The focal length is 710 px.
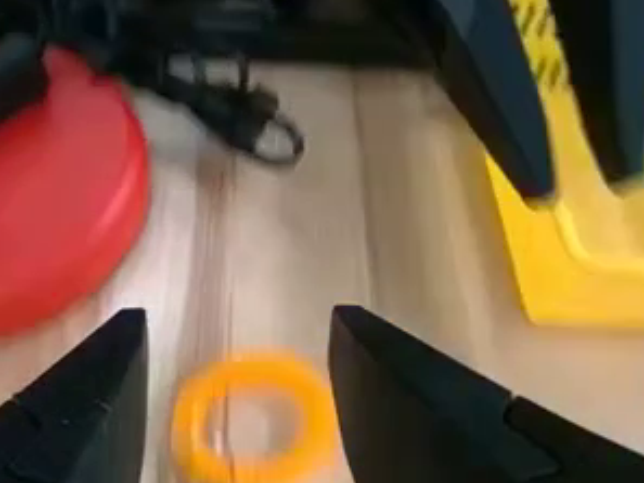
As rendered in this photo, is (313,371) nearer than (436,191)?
Yes

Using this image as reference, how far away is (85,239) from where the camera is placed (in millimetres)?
237

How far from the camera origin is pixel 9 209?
235mm

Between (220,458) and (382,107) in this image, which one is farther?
(382,107)

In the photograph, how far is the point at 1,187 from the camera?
0.238 metres

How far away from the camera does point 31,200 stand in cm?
23.8

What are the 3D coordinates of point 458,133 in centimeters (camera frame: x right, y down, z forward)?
(5.9, -4.9, 33.1)

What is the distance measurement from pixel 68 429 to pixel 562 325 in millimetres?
240

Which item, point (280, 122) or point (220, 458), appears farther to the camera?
point (280, 122)

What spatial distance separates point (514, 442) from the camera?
0.071 metres

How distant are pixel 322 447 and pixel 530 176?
119 mm

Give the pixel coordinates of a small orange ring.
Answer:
[254,425]

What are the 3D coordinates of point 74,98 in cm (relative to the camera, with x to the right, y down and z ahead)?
(-9.9, -5.8, 26.9)

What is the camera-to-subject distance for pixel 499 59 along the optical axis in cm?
14.6

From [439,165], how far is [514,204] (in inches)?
1.72

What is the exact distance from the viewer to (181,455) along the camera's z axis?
0.719ft

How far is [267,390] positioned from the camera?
24.0 centimetres

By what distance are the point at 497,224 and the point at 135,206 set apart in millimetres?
146
